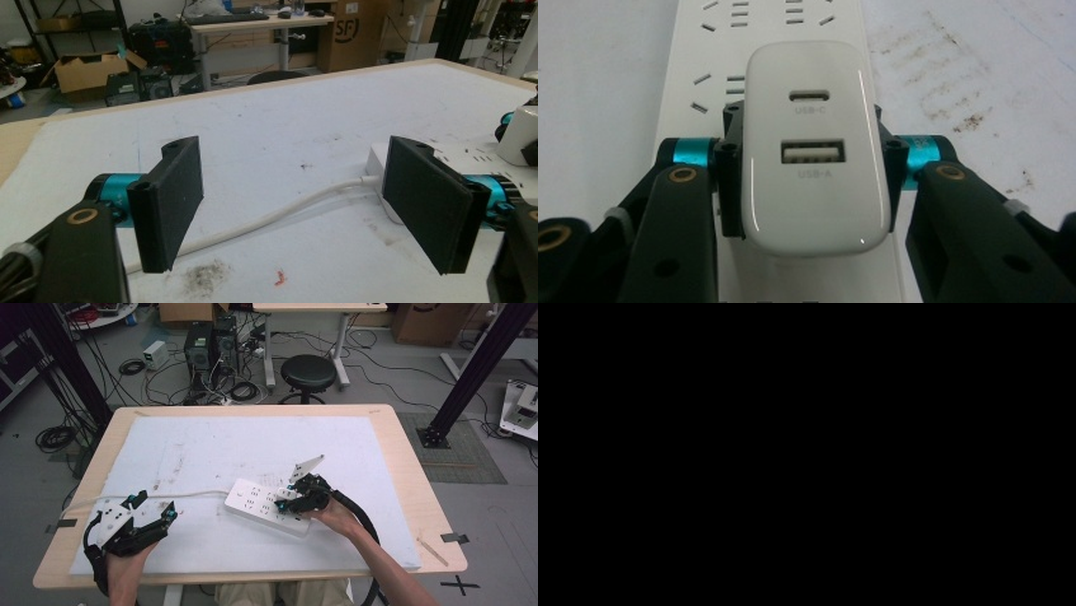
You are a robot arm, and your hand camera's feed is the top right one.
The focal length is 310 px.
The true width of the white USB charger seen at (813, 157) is 1.4 in.
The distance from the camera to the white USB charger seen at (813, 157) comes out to 3.1 in.
